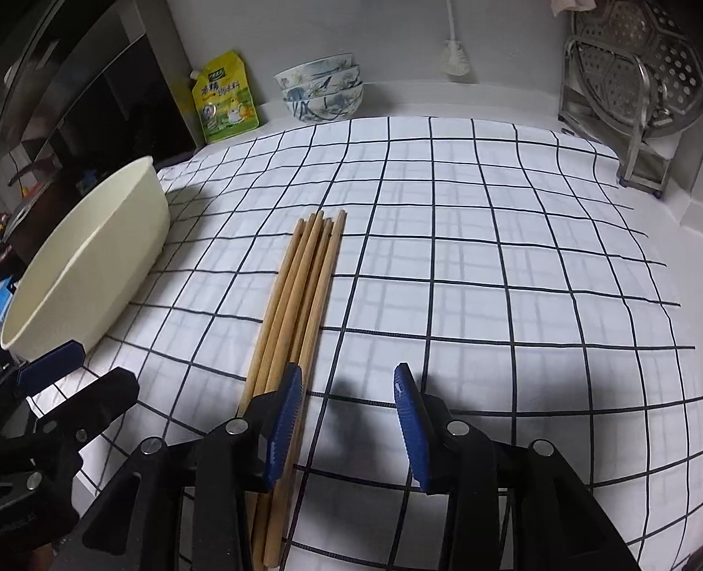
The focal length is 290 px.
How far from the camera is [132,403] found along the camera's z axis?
0.090 metres

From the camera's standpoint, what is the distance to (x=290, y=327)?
0.533 feet

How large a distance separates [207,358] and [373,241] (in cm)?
13.7

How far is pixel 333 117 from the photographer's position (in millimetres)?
349

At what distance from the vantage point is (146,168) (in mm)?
216

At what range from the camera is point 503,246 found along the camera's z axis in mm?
179

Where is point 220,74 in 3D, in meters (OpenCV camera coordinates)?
(-0.243, -0.408, 0.400)

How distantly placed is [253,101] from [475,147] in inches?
16.61

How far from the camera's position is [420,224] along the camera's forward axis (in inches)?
8.09

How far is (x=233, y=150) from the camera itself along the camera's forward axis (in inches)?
14.30

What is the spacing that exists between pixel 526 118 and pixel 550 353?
0.414 m

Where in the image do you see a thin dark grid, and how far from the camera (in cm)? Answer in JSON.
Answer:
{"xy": [487, 268], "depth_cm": 17.0}

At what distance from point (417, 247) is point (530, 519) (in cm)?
17.0

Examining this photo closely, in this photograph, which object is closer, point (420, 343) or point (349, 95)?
point (420, 343)

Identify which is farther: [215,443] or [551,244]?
[551,244]

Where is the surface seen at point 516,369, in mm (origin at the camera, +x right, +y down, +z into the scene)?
(85, 41, 127)

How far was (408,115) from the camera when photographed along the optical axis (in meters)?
0.370

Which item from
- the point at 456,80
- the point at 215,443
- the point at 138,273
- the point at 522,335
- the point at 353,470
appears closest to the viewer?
the point at 215,443
